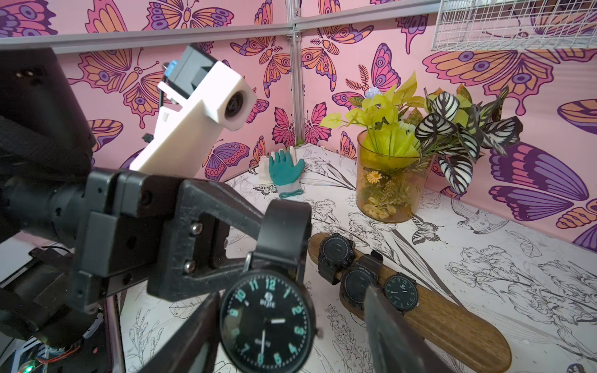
### Would a robot that picked up the black watch seen at <268, 319> and carried it to the stand seen at <453, 322> need to move it farther from the camera or closer to the camera?
farther

### which direction does the stand seen at <453, 322> need to be dragged to reach the black watch seen at <268, 319>, right or left?
left

